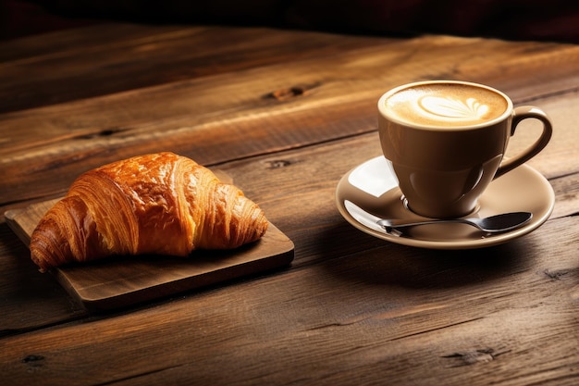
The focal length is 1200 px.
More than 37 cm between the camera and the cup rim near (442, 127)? Yes
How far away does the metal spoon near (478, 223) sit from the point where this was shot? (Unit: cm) Around 79 cm
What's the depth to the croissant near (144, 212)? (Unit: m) Around 0.77 m
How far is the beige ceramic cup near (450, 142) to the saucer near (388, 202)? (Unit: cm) Around 9 cm
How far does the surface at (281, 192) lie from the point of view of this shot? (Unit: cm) Around 90 cm
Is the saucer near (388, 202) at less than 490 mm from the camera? No
